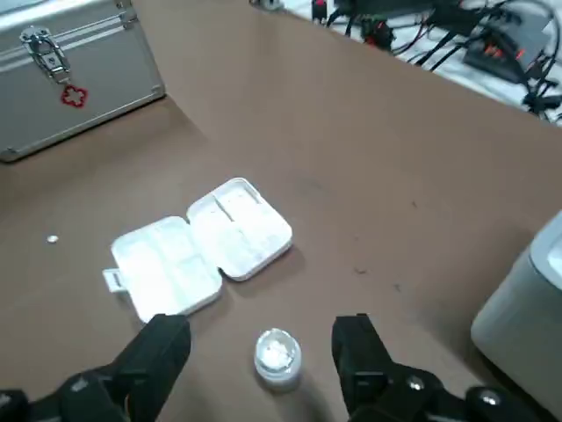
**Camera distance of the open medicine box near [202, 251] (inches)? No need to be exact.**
13in

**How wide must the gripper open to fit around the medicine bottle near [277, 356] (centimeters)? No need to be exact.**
3cm

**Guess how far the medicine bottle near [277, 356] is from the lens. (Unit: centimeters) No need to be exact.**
23cm

